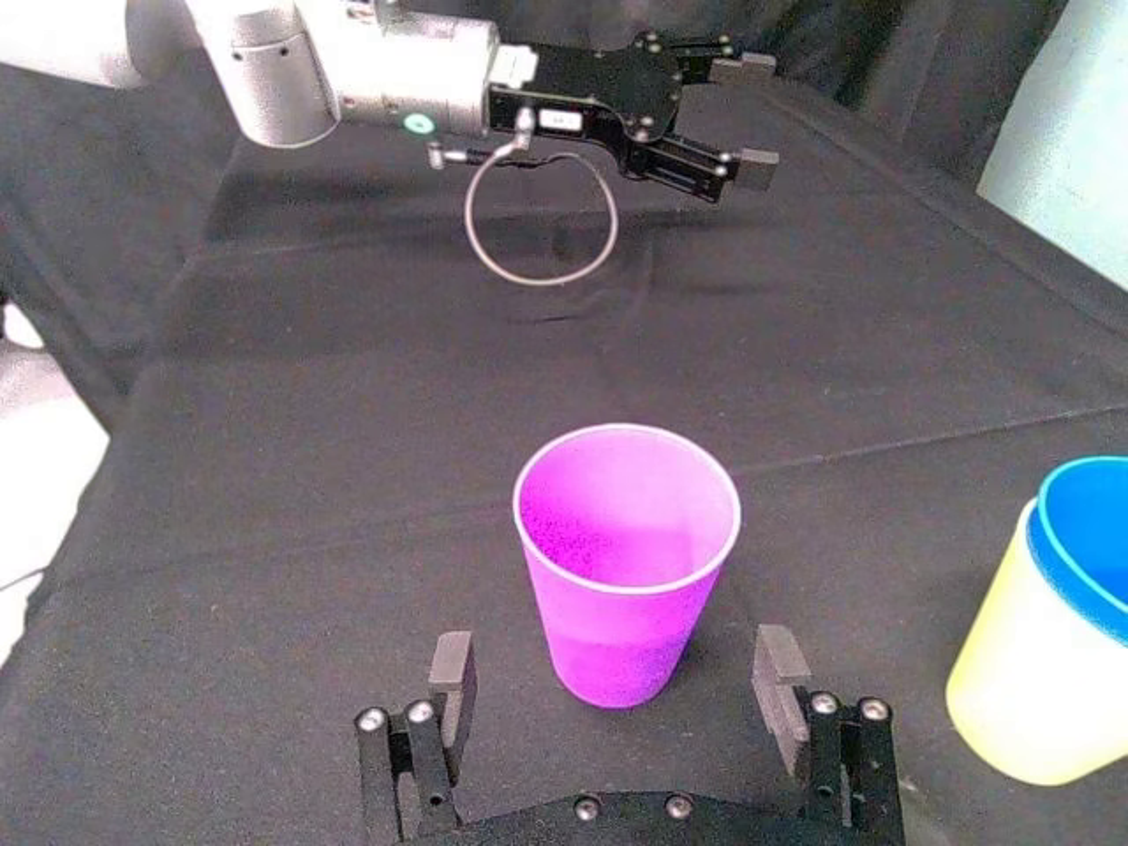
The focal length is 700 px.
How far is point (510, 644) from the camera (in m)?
0.254
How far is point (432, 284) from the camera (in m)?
0.440
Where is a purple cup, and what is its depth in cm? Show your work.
Position in the image: (624, 510)
Opposite edges: (604, 425), (670, 676)
Size in pixels = √((670 - 604)² + (676 - 425)²) = 260 px
Actual size ≈ 8.6 cm
Distance from the camera = focal length · actual size / size in pixels = 700 · 8.6 / 260 = 23.2 cm
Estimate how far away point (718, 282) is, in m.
0.446
